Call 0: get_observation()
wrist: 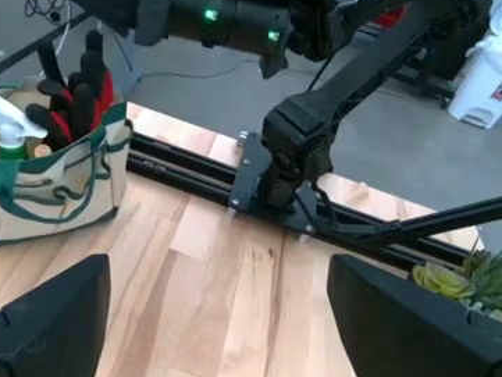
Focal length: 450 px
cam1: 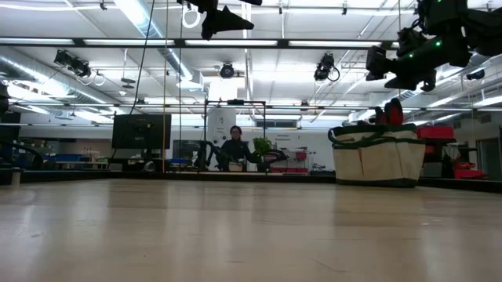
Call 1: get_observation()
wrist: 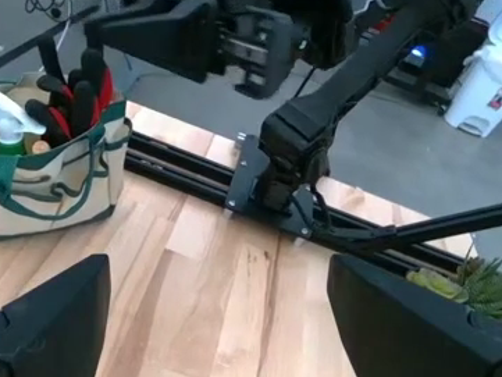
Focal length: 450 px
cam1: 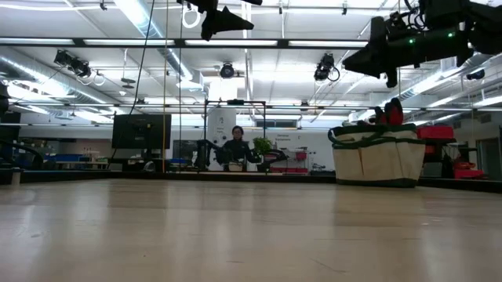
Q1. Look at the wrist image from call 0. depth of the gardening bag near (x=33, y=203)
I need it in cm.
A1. approximately 40.8 cm

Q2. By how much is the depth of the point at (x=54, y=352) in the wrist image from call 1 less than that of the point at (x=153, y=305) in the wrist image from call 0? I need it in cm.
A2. 41.0 cm

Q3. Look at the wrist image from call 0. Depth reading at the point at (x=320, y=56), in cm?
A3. approximately 46.0 cm

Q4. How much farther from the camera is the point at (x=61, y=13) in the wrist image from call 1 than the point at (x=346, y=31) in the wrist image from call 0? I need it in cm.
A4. 248.4 cm

